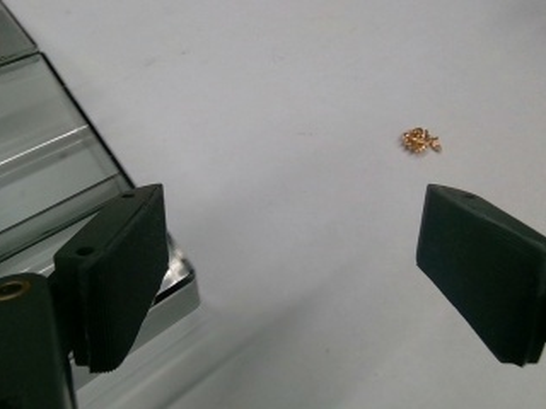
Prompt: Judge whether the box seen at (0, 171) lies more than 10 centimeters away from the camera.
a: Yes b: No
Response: a: Yes

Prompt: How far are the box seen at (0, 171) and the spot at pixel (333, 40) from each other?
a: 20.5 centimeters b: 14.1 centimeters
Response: a: 20.5 centimeters

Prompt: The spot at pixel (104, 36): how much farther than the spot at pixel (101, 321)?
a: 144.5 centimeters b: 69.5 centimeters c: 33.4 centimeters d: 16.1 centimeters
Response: d: 16.1 centimeters

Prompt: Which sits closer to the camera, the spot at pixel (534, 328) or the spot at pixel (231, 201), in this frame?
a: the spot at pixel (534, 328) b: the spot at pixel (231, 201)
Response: a: the spot at pixel (534, 328)

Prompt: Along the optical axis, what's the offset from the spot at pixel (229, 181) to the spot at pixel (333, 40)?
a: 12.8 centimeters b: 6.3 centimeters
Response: b: 6.3 centimeters

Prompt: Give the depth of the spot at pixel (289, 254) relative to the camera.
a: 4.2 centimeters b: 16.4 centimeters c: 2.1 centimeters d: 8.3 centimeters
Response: b: 16.4 centimeters

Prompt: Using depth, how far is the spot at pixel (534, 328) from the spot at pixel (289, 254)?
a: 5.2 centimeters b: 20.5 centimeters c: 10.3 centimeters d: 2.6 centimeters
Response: c: 10.3 centimeters

